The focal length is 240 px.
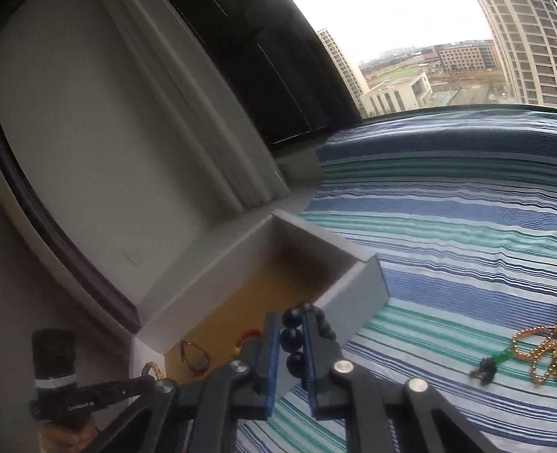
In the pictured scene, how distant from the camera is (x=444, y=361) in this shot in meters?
0.21

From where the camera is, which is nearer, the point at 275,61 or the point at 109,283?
the point at 275,61

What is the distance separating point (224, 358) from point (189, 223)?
0.74 meters

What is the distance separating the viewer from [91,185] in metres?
0.77

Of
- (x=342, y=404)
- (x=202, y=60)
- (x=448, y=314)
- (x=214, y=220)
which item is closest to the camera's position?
(x=342, y=404)

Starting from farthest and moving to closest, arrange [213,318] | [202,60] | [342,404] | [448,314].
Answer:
1. [202,60]
2. [213,318]
3. [448,314]
4. [342,404]

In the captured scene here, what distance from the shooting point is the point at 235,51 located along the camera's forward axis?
779mm

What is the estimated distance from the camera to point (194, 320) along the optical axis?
21.15 inches

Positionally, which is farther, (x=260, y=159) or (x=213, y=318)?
(x=260, y=159)

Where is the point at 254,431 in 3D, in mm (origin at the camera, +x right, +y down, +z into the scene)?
(-40, 302, 264)

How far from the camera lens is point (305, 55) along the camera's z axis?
0.65 meters

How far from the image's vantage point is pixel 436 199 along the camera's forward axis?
1.487 ft

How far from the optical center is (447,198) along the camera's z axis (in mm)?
433

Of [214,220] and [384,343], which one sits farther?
[214,220]

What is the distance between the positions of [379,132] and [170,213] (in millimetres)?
860

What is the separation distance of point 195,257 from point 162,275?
0.741 ft

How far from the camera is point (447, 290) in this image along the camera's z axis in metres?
0.29

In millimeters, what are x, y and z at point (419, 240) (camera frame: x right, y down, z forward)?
(261, 21, 396)

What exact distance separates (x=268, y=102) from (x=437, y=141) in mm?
671

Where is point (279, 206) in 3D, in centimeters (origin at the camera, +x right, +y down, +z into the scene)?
(0.5, -6.8, 83.7)

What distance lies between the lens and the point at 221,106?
0.74 meters

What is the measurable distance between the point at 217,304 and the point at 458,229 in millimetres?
554

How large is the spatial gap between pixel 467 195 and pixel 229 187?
2.633 feet
